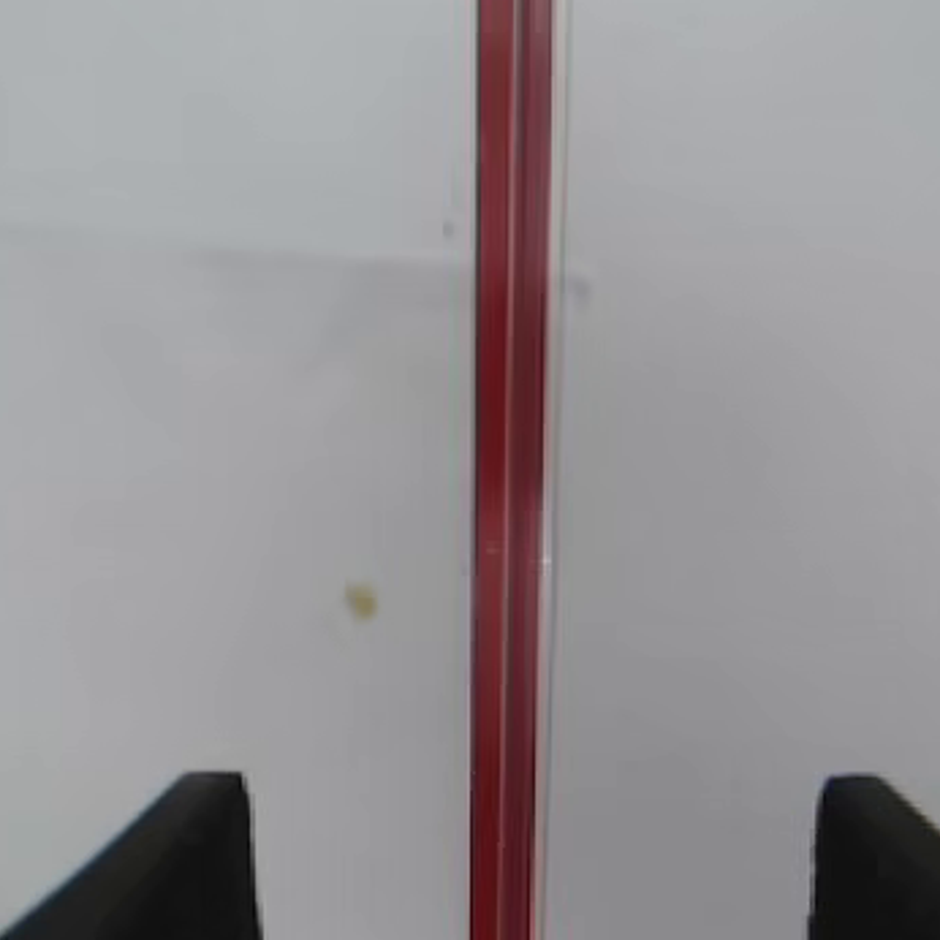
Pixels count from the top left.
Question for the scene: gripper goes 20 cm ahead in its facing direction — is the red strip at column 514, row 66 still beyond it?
Nope
